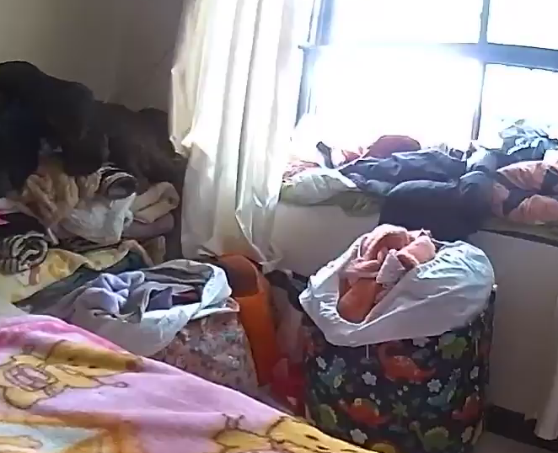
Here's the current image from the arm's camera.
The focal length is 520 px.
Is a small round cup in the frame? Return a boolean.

False

camera to the dinosaur-print hamper at 403,387 distance pls
Answer in a sentence.

The camera sees the dinosaur-print hamper at 403,387 at a depth of 3.9 ft.

